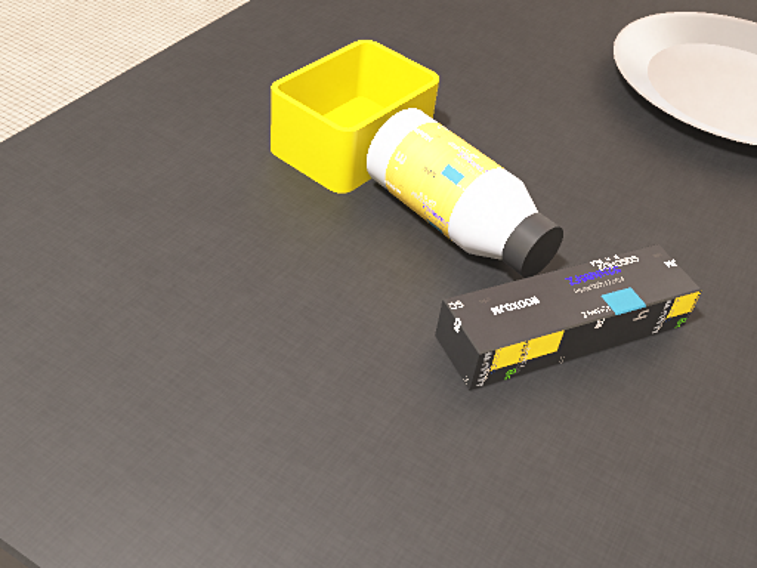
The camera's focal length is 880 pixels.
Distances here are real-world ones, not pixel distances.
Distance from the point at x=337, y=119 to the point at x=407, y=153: 4 inches
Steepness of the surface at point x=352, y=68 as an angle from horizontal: 90 deg
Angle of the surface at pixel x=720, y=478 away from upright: 90 deg
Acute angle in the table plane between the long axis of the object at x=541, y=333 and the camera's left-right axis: 24 deg
